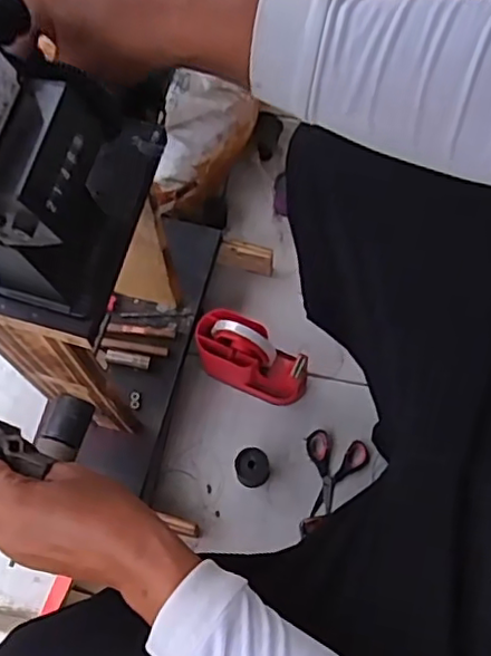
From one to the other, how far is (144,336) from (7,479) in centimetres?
43.8

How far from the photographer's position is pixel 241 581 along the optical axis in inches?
16.28

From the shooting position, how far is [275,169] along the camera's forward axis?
103.9 centimetres

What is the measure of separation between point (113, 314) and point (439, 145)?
1.683 ft

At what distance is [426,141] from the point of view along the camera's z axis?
477 millimetres

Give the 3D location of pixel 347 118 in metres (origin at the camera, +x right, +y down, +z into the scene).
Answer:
(0.070, -0.136, 0.488)

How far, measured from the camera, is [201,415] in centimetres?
88.7

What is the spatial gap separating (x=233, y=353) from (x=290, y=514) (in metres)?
0.22

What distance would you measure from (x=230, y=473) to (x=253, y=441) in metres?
0.06

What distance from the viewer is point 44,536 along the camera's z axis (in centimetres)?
41.6

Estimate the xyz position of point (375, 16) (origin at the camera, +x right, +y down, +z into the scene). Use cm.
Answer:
(8.1, -18.5, 45.4)

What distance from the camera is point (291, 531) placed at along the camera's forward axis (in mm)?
816

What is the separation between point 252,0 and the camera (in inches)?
18.84

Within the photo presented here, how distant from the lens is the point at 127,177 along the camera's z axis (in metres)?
0.58

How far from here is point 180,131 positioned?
94.4cm

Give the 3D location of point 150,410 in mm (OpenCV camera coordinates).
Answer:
(-121, 109, 830)

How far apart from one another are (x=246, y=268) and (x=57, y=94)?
0.56 metres

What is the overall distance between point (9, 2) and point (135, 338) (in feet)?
1.56
